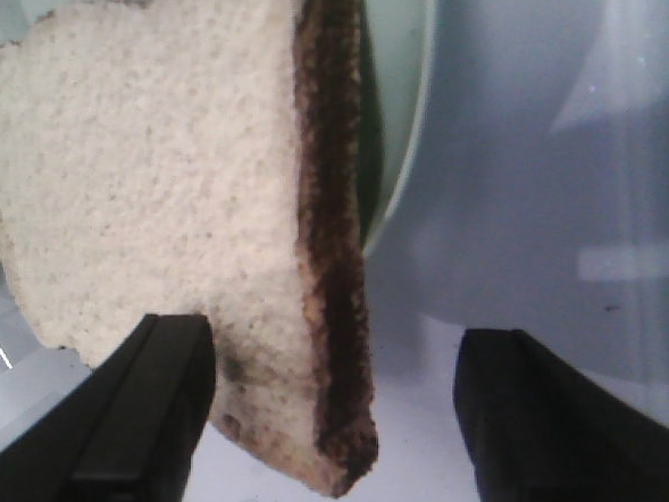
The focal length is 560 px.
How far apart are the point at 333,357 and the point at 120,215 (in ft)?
0.218

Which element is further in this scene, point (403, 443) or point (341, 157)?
point (403, 443)

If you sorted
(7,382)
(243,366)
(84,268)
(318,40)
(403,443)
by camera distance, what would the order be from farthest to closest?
1. (7,382)
2. (403,443)
3. (84,268)
4. (243,366)
5. (318,40)

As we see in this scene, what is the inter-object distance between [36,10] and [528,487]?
188mm

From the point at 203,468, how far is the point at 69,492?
23.9 cm

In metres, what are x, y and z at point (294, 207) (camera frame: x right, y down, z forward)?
(-0.007, -0.008, 0.098)

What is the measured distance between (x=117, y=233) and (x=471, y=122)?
0.292ft

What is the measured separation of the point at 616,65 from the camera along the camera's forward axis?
0.091 meters

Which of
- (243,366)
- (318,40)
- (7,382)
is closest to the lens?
(318,40)

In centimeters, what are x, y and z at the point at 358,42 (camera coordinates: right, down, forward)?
(0.4, -3.7, 9.9)

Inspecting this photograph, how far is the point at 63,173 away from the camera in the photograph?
148 mm

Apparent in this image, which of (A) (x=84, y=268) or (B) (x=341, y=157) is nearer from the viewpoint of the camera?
(B) (x=341, y=157)

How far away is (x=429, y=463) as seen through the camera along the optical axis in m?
0.173

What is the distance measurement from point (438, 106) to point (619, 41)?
0.111ft

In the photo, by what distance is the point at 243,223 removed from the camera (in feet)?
0.354

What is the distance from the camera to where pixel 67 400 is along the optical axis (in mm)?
85

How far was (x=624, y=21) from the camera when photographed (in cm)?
8.8

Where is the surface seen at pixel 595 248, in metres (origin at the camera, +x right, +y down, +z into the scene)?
(0.050, -0.001, 0.108)

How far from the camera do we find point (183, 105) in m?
0.112

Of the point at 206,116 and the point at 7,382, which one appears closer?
the point at 206,116

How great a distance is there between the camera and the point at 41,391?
40.7 centimetres

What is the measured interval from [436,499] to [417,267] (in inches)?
3.42

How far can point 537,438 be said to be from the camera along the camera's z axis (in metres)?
0.080
